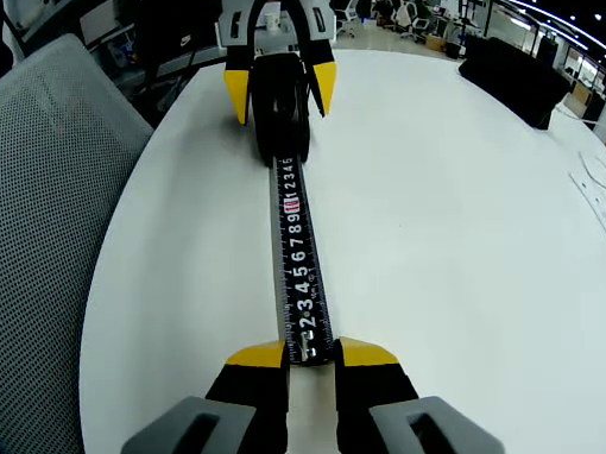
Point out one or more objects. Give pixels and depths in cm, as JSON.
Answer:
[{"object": "case", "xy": [275, 111], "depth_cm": 17.3}]

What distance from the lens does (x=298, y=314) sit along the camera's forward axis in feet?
0.425

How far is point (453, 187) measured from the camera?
191 millimetres

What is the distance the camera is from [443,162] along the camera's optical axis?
0.693 ft

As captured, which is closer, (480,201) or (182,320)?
(182,320)

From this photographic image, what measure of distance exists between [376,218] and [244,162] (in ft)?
0.413

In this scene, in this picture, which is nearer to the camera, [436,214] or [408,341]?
[408,341]

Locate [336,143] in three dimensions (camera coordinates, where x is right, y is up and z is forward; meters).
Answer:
(0.032, 0.080, 0.229)

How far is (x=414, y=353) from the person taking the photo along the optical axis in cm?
11.7

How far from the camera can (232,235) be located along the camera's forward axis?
0.171 m

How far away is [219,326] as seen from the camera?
133 millimetres

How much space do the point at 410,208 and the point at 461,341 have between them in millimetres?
103

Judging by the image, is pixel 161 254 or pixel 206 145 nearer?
pixel 161 254

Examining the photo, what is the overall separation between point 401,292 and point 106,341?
200 mm

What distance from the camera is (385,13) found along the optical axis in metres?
3.401

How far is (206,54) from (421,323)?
1.076 metres

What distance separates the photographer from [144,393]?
0.341 feet

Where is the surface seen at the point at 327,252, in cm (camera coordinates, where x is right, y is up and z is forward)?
(1.6, -1.6, 16.0)
